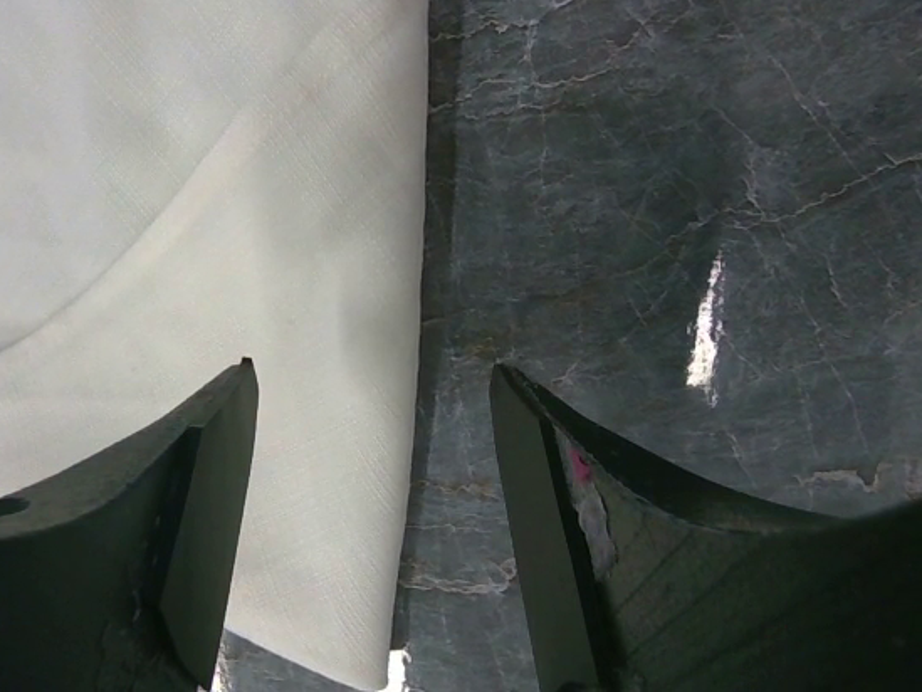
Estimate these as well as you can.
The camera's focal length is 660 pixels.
After going 200 mm forward, am I still short of the cloth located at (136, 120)?
Nope.
Give the horizontal offset in the image from the fingertips to the cloth.
Left 74 mm.
